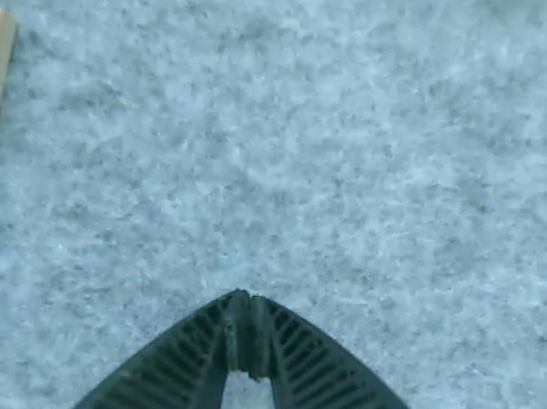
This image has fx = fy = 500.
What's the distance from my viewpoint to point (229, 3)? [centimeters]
13.3cm.
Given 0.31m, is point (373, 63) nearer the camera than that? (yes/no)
Yes.
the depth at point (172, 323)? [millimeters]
136mm.
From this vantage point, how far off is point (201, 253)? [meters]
0.135m.
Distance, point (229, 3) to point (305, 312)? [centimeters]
8.4cm.
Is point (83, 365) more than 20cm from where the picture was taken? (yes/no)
No.
